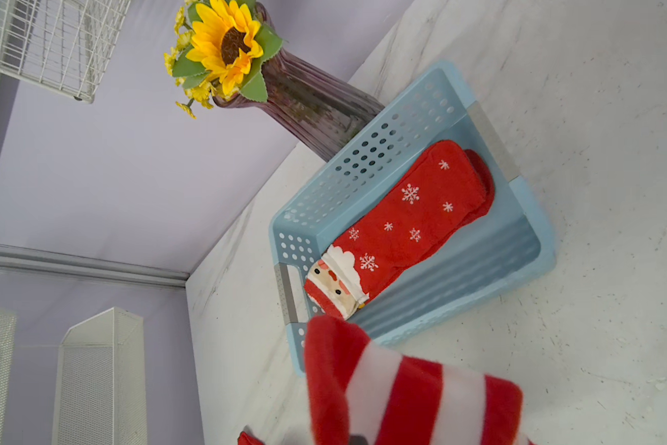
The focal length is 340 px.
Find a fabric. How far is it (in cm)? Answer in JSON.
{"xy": [443, 193], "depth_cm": 37.2}
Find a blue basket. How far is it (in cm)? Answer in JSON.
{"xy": [497, 253], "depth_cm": 34.8}
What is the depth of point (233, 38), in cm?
30.1
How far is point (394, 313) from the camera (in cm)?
41.5
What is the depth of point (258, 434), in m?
0.56
